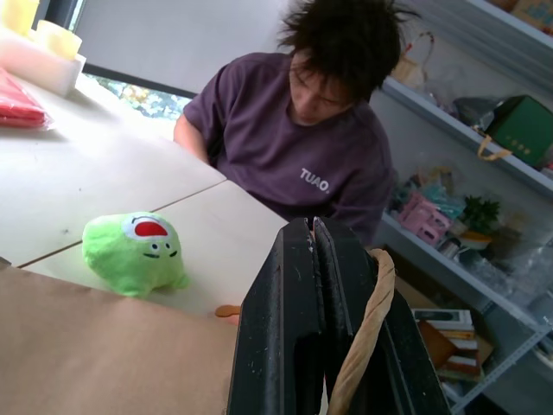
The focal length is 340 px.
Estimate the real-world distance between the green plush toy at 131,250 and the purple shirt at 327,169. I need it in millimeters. 615
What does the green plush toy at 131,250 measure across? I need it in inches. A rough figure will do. 3
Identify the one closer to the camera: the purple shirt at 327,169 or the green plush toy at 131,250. green plush toy
